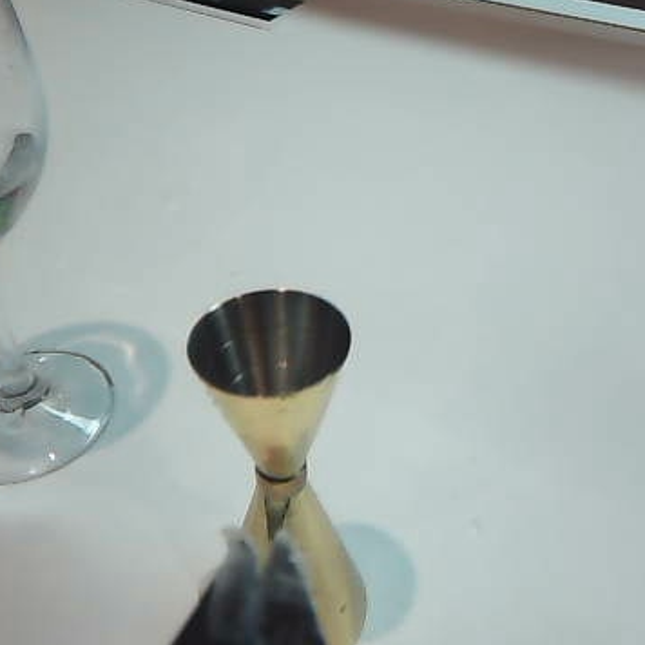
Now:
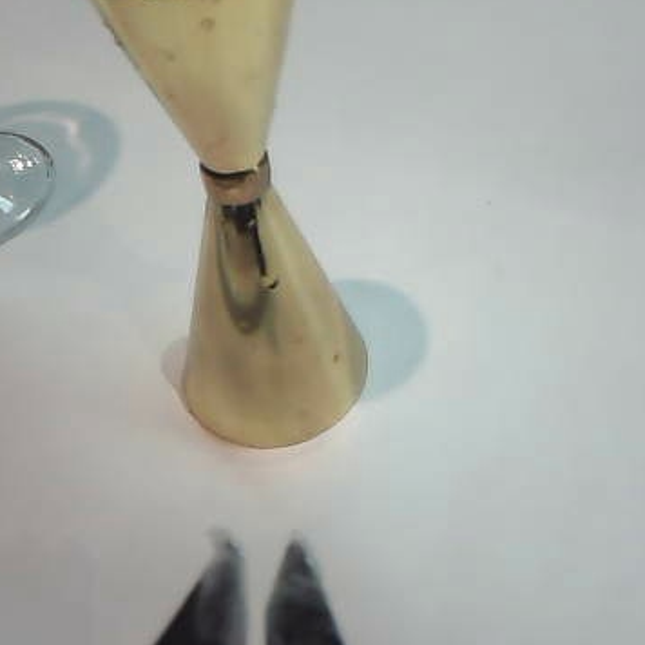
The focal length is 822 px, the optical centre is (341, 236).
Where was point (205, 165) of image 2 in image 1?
[260, 470]
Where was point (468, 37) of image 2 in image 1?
[463, 289]
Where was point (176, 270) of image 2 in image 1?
[213, 502]
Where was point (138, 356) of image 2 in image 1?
[180, 583]
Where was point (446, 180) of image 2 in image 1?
[439, 432]
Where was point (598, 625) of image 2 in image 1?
out of view
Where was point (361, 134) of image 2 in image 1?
[370, 380]
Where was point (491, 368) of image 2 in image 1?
[467, 620]
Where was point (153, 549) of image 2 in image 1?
out of view
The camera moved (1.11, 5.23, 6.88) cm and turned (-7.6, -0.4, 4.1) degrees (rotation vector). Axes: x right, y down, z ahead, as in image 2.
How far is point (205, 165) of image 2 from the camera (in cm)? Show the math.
In image 1: (260, 470)
Lens distortion: small
With the camera's turn undone = (260, 470) rotated by (7.6, 0.4, -4.1) degrees = (281, 361)
Parallax in y = 361 - 165 = 196 px
Pixels from centre = 361 - 236 = 125 px
Depth = (focal length × move down - pixels from centre × move ahead) / parallax = (822 × 5.23 - 125 × 6.88) / 196 = (4299.06 - 860) / 196 = 3439.06 / 196 = 17.5 cm
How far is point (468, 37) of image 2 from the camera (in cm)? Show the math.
In image 1: (463, 289)
Lens distortion: small
With the camera's turn undone = (463, 289) rotated by (7.6, 0.4, -4.1) degrees = (469, 171)
Parallax in y = 171 - 37 = 134 px
Pixels from centre = 171 - 236 = -65 px
Depth = (focal length × move down - pixels from centre × move ahead) / parallax = (822 × 5.23 - (-65) × 6.88) / 134 = (4299.06 - (-447.2)) / 134 = 4746.26 / 134 = 35.4 cm
